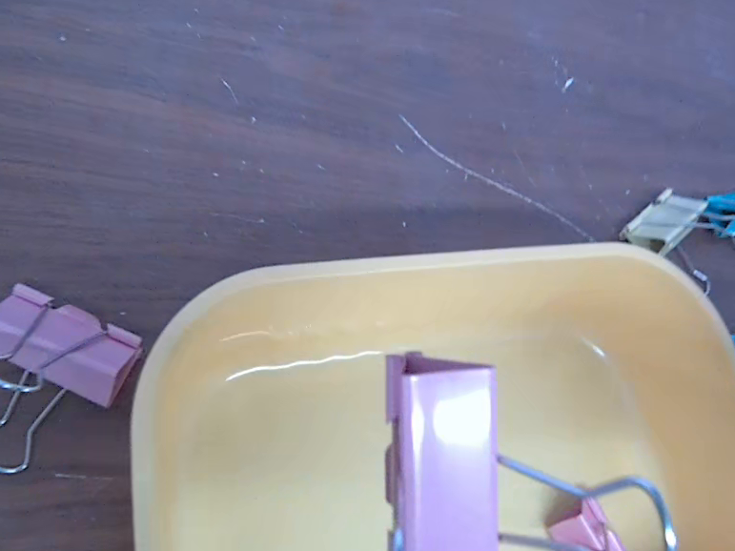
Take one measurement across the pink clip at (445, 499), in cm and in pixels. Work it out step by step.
Real size ~ 1.9 cm
Edge pixels: (389, 501), (496, 498)
Apparent size = sqrt((496 - 389)**2 + (501 - 498)**2) = 107 px
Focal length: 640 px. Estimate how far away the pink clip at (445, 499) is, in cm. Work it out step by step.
Depth = focal length * real size / apparent size = 640 * 1.9 / 107 = 11.4 cm
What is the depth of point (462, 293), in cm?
27.6
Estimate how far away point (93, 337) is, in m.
0.243
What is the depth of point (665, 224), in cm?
38.1
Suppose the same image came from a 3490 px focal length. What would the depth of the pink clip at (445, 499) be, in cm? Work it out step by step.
Depth = focal length * real size / apparent size = 3490 * 1.9 / 107 = 62.0 cm
